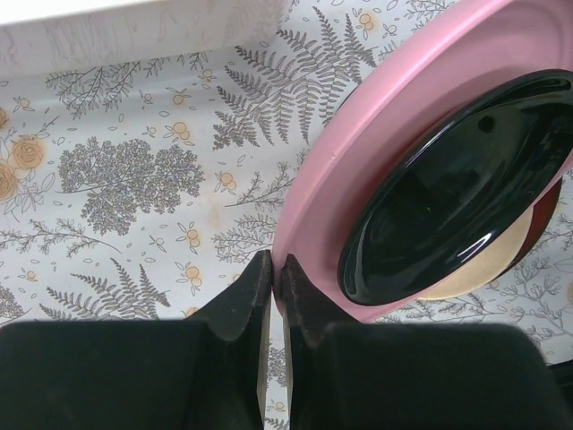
Operator: Compute the depth of the spot at 254,193 in camera coordinates. In centimeters, please.
Robot: 31.6 centimetres
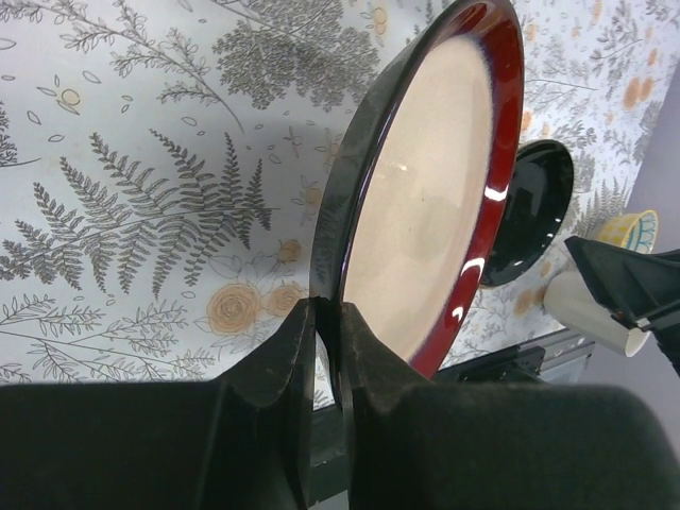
Operator: Compute the depth of the spot at 48,104 in camera coordinates. In centimeters, please.
Robot: 19.9 centimetres
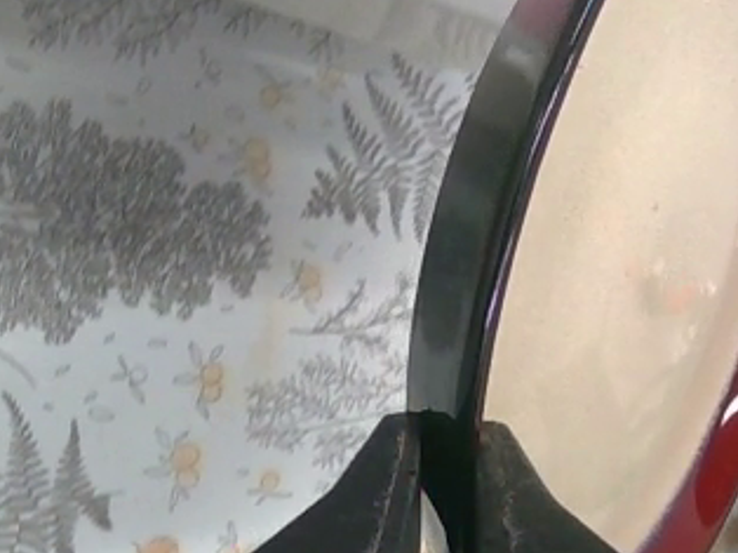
Operator: Compute the depth of the spot at 569,130 in camera coordinates. In centimeters, please.
Robot: 16.8 centimetres
